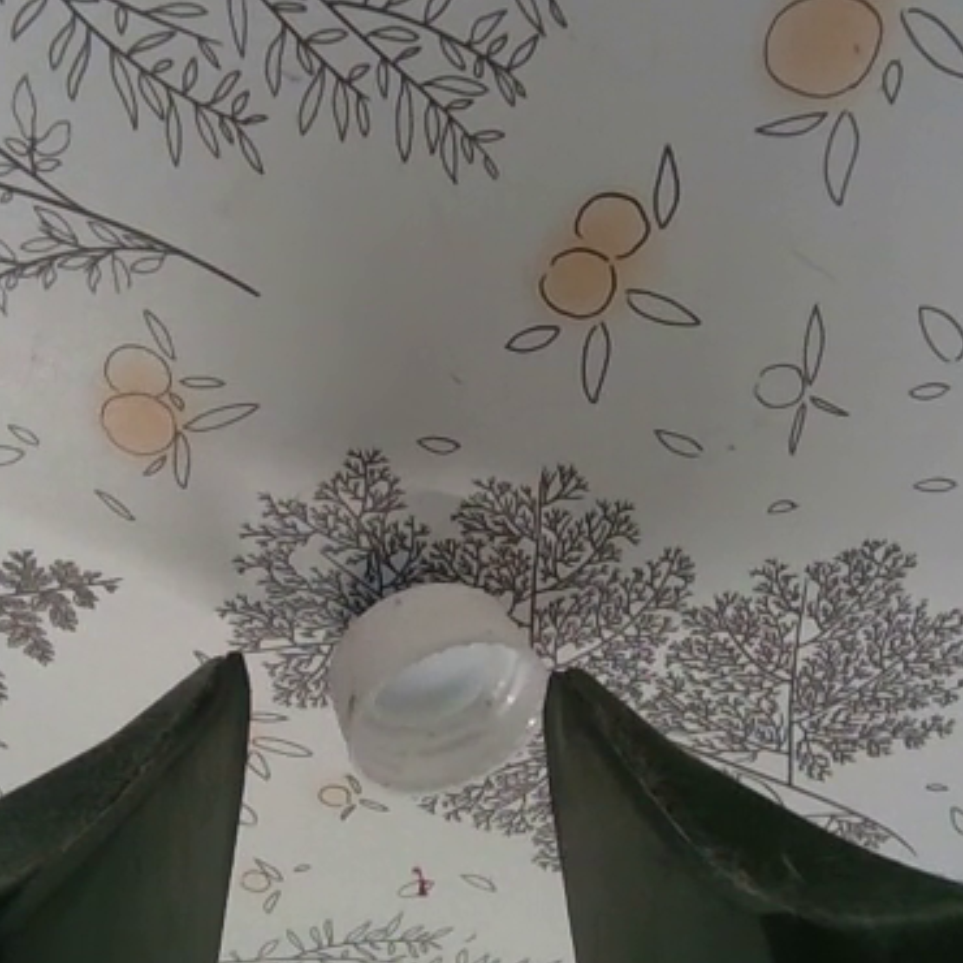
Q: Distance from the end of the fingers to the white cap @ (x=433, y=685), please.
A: 0.006 meters
